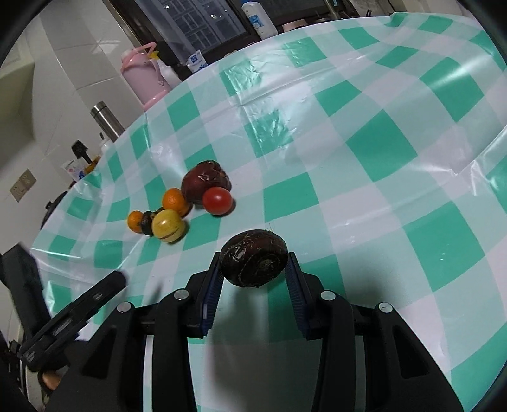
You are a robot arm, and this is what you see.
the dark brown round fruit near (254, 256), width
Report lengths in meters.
I'd estimate 0.038 meters.
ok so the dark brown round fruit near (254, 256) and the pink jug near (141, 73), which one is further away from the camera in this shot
The pink jug, by depth.
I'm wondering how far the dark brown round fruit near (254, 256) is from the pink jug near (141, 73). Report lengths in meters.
0.770 meters
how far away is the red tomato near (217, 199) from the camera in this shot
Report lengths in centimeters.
It's roughly 22.0 centimeters from the lens.
